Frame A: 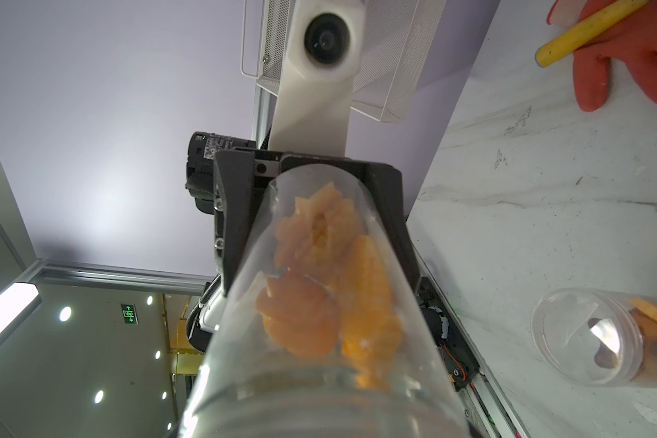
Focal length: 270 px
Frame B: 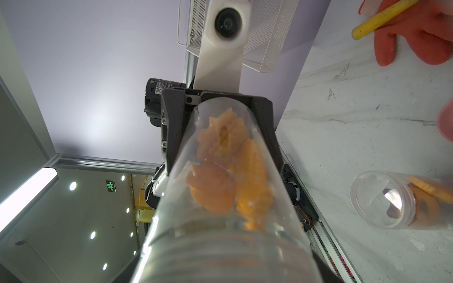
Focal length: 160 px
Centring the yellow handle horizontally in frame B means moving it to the left.
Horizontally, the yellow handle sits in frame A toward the right.
